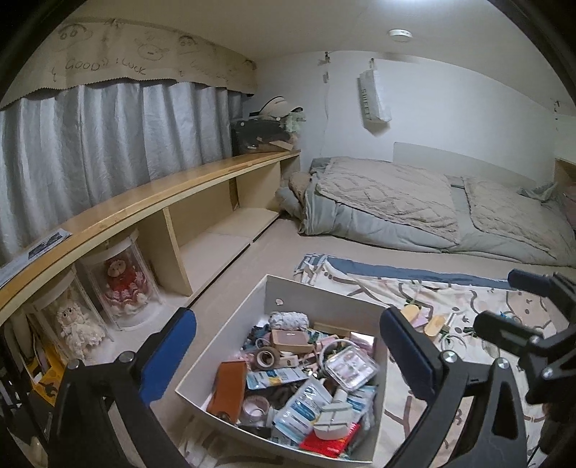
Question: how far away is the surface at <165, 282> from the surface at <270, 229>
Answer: 527 mm

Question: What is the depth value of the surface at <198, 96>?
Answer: 776 mm

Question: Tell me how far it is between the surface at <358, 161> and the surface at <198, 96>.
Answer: 848 mm

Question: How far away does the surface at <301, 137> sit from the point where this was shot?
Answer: 1212 mm

